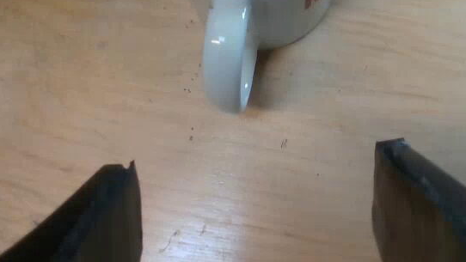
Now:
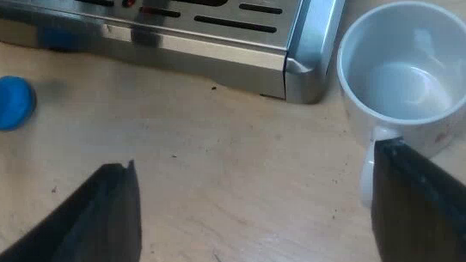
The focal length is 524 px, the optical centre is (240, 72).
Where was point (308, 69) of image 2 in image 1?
out of view
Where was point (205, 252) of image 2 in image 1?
[18, 221]
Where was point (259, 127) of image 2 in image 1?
[73, 35]
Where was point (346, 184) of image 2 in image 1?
[203, 89]
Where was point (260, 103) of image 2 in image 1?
[72, 1]
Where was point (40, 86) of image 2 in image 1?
out of view
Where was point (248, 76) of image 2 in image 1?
out of view
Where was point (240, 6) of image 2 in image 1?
out of view
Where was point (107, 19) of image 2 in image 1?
out of view
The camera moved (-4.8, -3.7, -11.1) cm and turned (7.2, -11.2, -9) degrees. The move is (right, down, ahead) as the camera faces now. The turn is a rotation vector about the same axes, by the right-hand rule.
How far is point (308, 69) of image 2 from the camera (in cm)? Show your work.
Match in image 1: out of view, so can't triangulate
Depth ≈ 37.2 cm
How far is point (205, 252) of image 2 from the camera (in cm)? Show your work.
Match in image 1: (18, 221)
Lens distortion: small
Without the rotation = (18, 221) rotated by (-7.2, 11.2, 9) degrees = (100, 254)
Shift in x = 100 − 205 = -105 px
Pixels from centre = 100 − 240 = -140 px
Depth = (focal length × move right − pixels from centre × move ahead) / shift = (524 × (-4.8) − (-140) × (-11.1)) / (-105) = (-2515.2 − 1554) / (-105) = -4069.2 / (-105) = 38.8 cm
